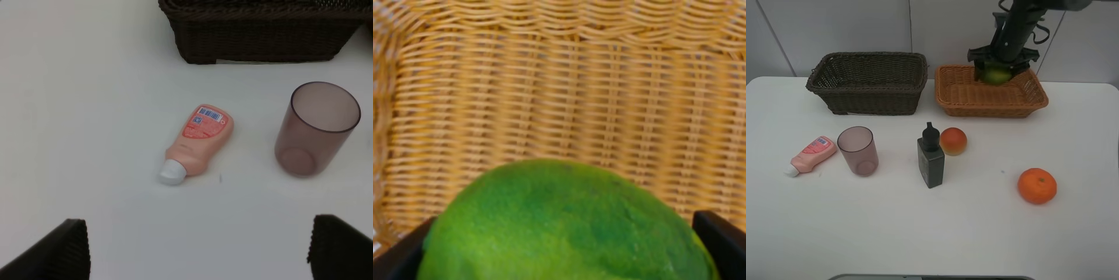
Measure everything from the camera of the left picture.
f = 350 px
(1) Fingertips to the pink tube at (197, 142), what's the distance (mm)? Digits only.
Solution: 291
